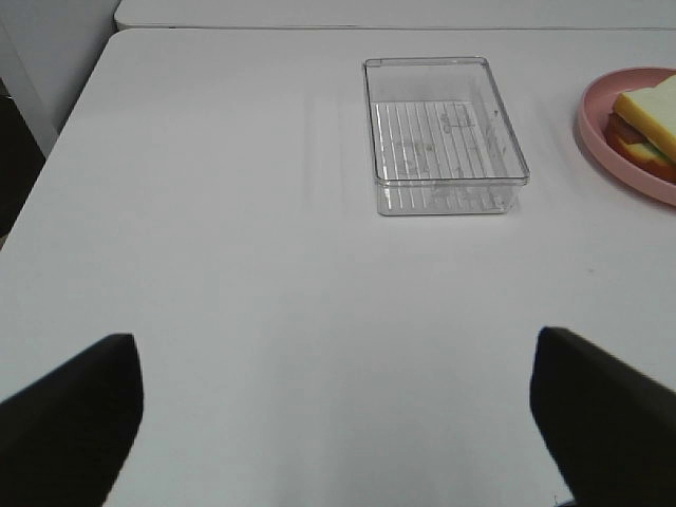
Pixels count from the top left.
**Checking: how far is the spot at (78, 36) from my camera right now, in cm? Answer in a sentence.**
The spot at (78, 36) is at a depth of 61.6 cm.

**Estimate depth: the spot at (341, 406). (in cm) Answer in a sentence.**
The distance from the camera to the spot at (341, 406) is 36.2 cm.

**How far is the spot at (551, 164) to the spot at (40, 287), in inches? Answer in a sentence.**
Between the spot at (551, 164) and the spot at (40, 287), the distance is 18.8 in.

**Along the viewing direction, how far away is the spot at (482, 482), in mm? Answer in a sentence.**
From where the picture was taken, the spot at (482, 482) is about 331 mm away.

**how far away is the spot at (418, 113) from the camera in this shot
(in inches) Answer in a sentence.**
The spot at (418, 113) sits 22.8 in from the camera.

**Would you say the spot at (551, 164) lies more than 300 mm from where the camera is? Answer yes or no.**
yes

